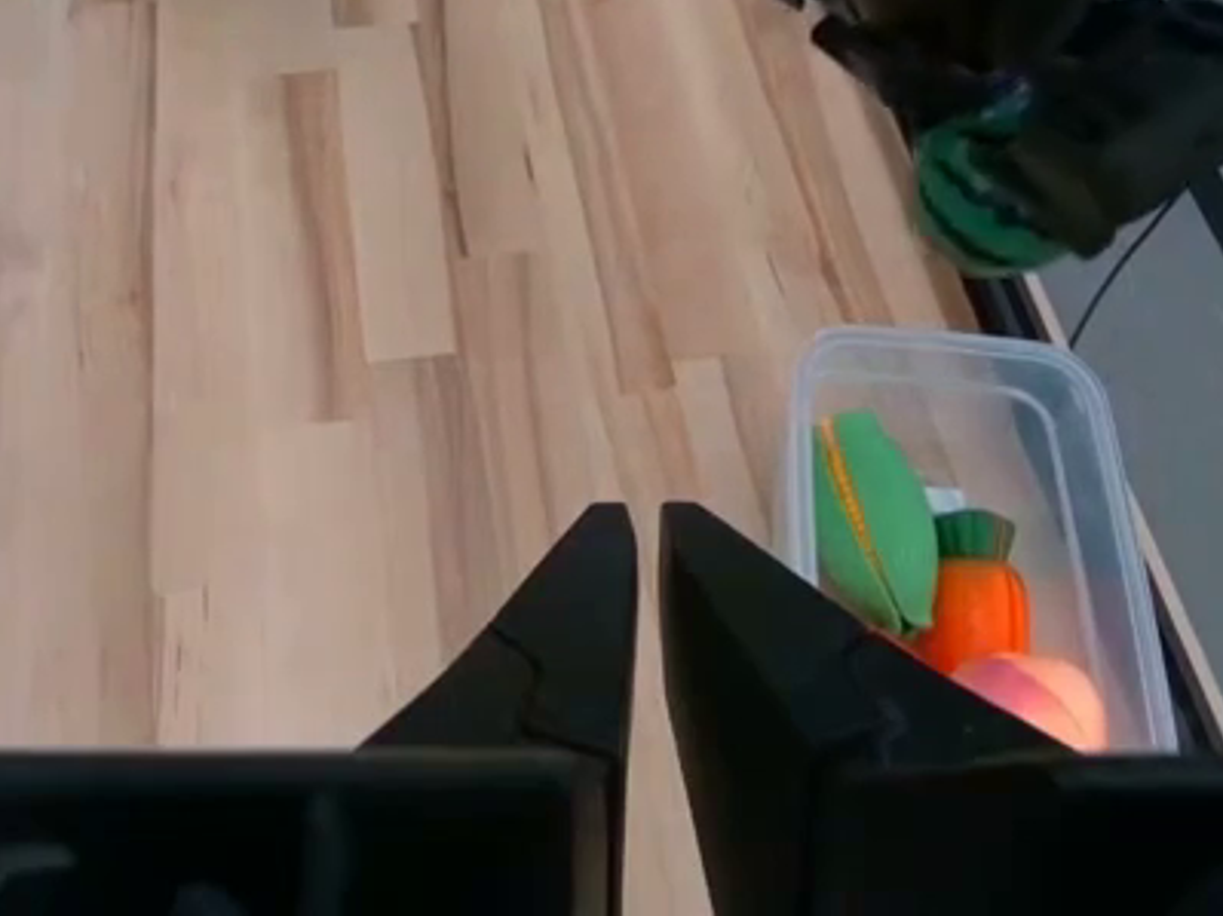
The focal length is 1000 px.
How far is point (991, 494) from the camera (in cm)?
45.0
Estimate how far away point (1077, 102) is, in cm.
23.3
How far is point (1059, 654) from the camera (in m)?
0.393
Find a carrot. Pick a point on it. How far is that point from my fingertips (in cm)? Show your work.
Where the fingertips would meet: pixel (658, 543), depth: about 10.9 cm
Carrot: pixel (976, 592), depth: about 38.6 cm
Forward = object depth - fingertip depth = 38.6 - 10.9 = 27.7 cm
Right of the fingertips: about 15.1 cm
Down from the fingertips: about 6.7 cm
Distance = sqrt(forward^2 + right^2 + down^2) = sqrt(27.7^2 + 15.1^2 + 6.7^2) = 32.3 cm
